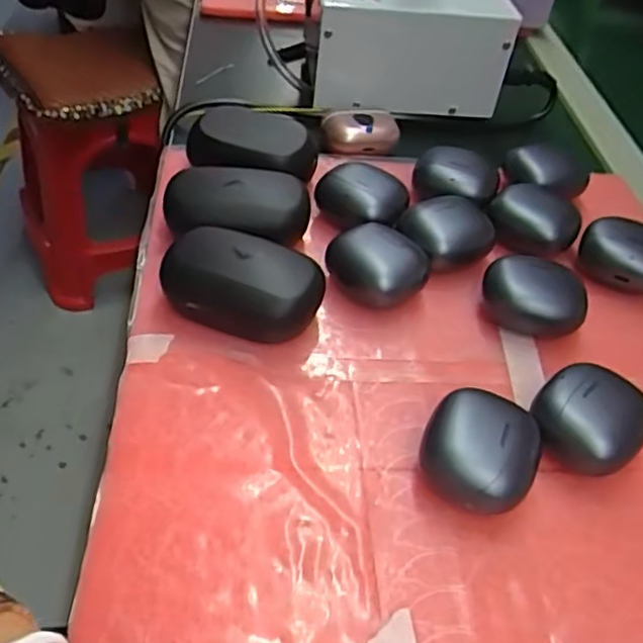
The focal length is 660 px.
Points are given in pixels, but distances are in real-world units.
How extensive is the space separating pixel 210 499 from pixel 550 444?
0.16 metres

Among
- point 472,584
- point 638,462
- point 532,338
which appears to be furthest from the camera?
point 532,338

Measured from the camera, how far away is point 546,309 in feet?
1.20

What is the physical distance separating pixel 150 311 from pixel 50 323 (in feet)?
3.36

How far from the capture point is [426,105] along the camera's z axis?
0.54 m

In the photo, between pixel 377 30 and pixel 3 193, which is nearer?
pixel 377 30

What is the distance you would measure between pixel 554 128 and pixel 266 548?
0.45 m

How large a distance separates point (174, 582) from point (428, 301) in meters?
0.21

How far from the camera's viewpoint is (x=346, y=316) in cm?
38.1

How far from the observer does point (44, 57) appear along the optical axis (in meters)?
1.18

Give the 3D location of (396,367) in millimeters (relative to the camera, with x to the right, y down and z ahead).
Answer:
(40, 25, 355)

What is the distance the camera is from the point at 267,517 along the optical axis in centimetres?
29.0

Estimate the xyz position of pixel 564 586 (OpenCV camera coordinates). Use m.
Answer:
(0.103, 0.112, 0.281)

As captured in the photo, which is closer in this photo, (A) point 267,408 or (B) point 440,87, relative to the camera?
(A) point 267,408

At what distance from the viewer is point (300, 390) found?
13.43 inches

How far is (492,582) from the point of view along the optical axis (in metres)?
0.28

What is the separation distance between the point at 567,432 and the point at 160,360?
204 millimetres

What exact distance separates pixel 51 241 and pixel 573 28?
45.91 inches

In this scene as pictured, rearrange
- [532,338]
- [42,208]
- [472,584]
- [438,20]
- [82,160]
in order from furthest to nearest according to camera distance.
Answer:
1. [42,208]
2. [82,160]
3. [438,20]
4. [532,338]
5. [472,584]

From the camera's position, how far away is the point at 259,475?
30.3 centimetres

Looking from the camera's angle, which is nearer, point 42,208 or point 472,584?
point 472,584

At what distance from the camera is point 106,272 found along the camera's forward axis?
1.29 m

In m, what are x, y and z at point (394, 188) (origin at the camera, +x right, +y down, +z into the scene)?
(0.047, -0.085, 0.426)
